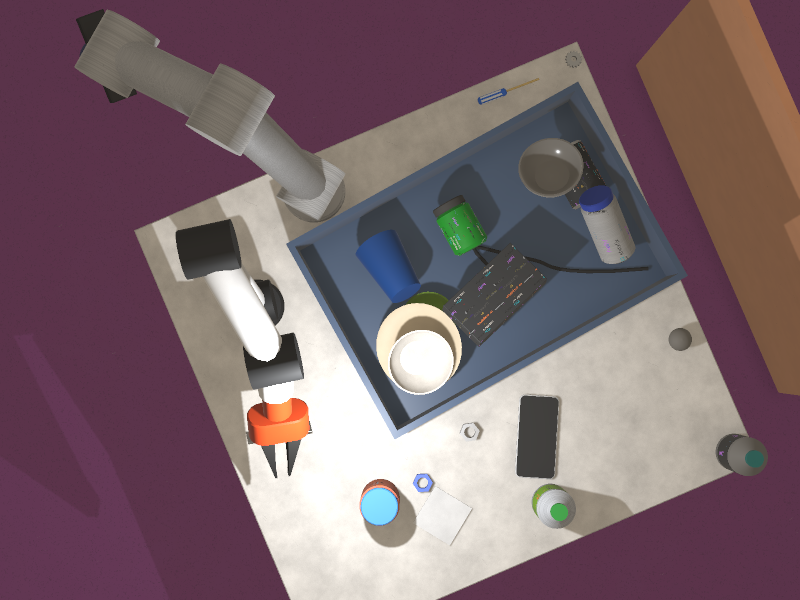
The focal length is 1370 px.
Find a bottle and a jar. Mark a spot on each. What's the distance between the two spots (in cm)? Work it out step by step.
Bottle: pixel (553, 506), depth ~ 240.2 cm
Jar: pixel (606, 224), depth ~ 245.1 cm
Offset across the image ~ 50.8 cm
Depth offset = 245.1 - 240.2 = 4.9 cm
Total distance = sqrt(offset across the image**2 + depth offset**2) = sqrt(50.8**2 + 4.9**2) = 51.0 cm
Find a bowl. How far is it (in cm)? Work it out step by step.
Position in the image: (420, 362)
Edges: (388, 362), (453, 362)
Span in pixels = 453 - 388 = 65 px
Real span ~ 11.8 cm
Depth = focal length * real span / span in pixels = 1370 * 11.8 / 65 = 248.7 cm
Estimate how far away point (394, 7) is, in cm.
338.8
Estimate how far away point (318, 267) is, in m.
2.565
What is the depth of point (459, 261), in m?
2.564
